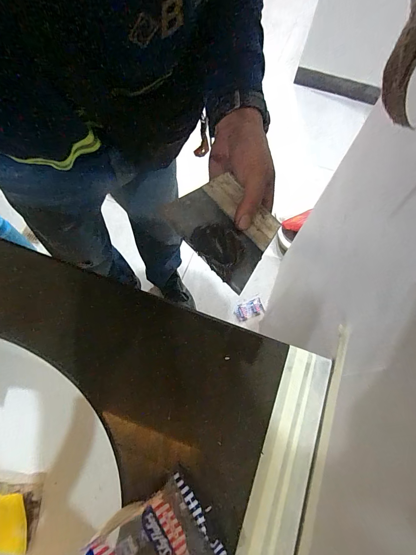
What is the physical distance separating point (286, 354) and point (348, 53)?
176.7cm

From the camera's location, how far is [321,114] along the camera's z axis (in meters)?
1.854

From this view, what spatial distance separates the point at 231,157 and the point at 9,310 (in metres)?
0.350

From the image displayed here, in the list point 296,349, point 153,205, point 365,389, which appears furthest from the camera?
point 153,205

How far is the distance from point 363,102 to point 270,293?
1.307 metres

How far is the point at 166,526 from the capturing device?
0.272 meters

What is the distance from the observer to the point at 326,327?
1.451 ft

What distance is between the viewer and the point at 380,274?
332 mm

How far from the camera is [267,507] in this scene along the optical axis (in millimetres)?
311

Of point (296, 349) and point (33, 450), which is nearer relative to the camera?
point (296, 349)

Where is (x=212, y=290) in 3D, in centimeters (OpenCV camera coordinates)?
(2.2, 5.6, 129.8)

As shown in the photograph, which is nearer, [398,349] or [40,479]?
[398,349]

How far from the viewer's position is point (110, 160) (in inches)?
23.13

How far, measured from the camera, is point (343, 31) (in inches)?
56.12

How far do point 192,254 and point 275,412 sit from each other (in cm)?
102.6

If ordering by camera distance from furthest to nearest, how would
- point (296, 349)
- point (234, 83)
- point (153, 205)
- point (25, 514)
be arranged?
point (153, 205)
point (25, 514)
point (296, 349)
point (234, 83)

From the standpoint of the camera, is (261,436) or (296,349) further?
(296,349)

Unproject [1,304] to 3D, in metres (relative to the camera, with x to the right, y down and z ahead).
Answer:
(-0.278, 0.036, 0.394)

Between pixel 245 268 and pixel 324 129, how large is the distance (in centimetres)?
187.0

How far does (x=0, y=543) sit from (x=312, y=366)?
0.491 metres

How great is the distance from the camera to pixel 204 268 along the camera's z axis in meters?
1.326

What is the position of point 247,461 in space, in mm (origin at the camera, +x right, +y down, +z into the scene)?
(45, 208, 332)

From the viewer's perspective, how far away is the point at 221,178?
312 millimetres
